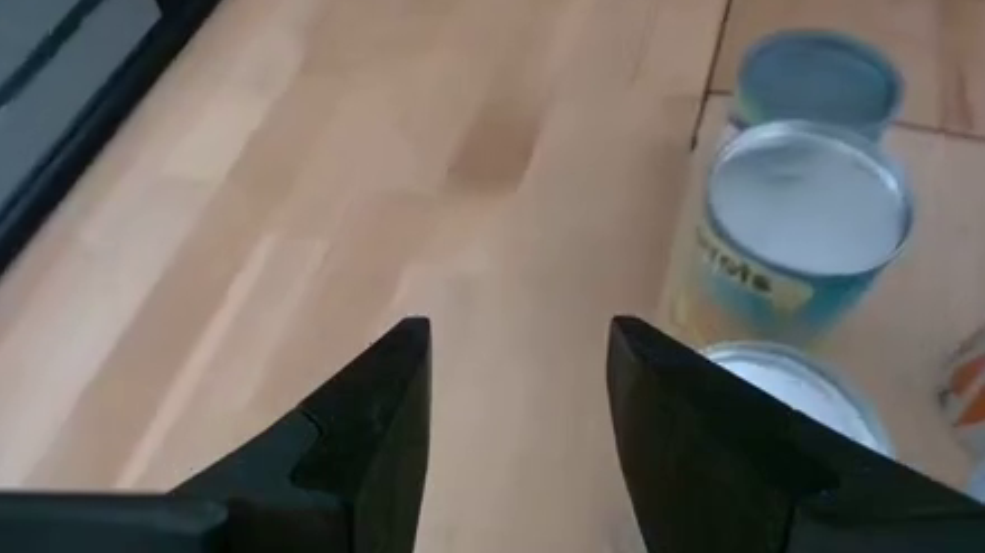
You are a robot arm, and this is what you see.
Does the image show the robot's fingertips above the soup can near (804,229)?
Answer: No.
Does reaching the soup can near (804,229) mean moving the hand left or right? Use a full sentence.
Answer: The lateral correction needed for the soup can near (804,229) is to the right.
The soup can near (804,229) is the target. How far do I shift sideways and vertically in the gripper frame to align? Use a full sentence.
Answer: It's 11.2 centimeters to the right and 3.4 centimeters down in the gripper's frame.
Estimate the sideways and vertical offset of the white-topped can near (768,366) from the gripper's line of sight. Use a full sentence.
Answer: The gripper is lined up with the white-topped can near (768,366) once it moves 8.7 centimeters to the right and 6.2 centimeters down.
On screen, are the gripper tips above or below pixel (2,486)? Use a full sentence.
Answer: In the 2D image, the gripper tips are above pixel (2,486).
